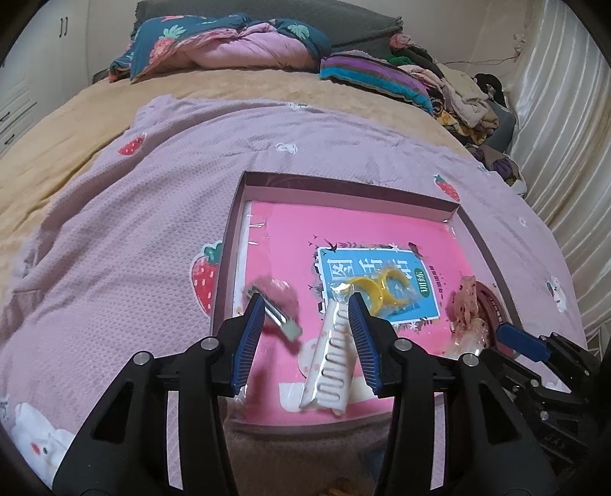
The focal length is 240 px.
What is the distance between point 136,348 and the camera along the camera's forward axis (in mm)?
131

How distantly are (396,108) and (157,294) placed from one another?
0.992 meters

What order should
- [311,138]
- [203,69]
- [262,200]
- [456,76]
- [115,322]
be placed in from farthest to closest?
1. [456,76]
2. [203,69]
3. [311,138]
4. [262,200]
5. [115,322]

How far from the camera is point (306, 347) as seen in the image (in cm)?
16.5

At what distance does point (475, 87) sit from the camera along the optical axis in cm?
116.3

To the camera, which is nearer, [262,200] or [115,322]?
[115,322]

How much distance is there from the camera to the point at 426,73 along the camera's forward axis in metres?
1.119

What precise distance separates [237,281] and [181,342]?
7.0 cm

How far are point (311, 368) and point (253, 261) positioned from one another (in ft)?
0.368

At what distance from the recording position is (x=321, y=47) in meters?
0.859

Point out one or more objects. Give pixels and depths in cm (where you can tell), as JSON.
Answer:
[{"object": "pink pom-pom clip", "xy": [278, 296]}, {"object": "shallow tray", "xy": [344, 186], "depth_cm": 26.0}, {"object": "white comb clip", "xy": [332, 351], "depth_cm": 12.9}]

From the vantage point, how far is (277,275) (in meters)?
0.202

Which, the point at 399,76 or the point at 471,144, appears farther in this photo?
the point at 471,144

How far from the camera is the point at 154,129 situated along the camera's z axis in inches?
11.54

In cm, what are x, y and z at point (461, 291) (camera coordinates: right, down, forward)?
(14.9, 4.6, 18.6)

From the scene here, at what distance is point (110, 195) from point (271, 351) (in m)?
0.241

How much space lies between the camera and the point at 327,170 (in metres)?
0.321

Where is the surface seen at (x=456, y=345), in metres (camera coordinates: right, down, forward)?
(0.147, 0.099, 0.178)
